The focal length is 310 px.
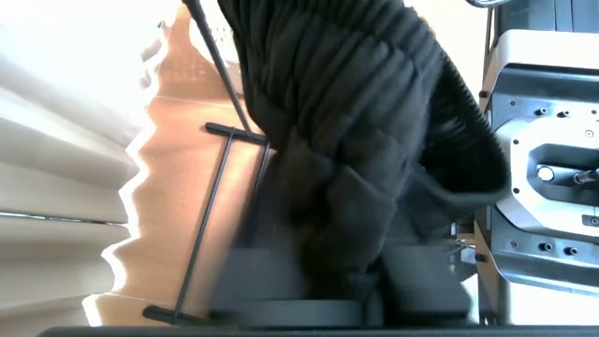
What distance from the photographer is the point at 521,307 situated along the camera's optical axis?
0.318m

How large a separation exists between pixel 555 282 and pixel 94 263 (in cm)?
142.4

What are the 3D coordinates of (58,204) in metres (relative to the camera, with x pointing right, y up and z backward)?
(-0.776, -0.115, -0.977)

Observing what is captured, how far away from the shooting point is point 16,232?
86.8 centimetres

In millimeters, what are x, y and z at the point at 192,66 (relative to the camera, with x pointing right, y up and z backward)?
(-528, 507, -1515)

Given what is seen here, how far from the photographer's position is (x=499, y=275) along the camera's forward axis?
336 millimetres

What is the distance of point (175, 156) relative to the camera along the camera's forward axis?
1404 mm

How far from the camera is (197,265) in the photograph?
1.274 meters

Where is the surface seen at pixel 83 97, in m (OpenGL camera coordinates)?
(-0.726, 0.240, -1.024)

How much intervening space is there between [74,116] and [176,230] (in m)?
0.582

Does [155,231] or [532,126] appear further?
[155,231]

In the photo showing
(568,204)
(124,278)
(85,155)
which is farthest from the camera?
(124,278)

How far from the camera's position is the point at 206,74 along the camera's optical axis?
4.915ft

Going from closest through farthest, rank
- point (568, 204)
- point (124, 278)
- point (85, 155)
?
point (568, 204) → point (85, 155) → point (124, 278)

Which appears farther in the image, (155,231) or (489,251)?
(155,231)

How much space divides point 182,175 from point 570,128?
132.1 cm

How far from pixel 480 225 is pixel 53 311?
4.499ft

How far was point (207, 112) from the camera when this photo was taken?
1.447 m

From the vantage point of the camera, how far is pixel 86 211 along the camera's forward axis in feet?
3.596

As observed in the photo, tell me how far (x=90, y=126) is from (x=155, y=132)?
0.361 meters

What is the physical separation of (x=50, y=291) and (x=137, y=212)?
0.418m

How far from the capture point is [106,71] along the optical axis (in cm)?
110.1

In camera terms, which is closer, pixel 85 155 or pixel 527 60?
pixel 527 60
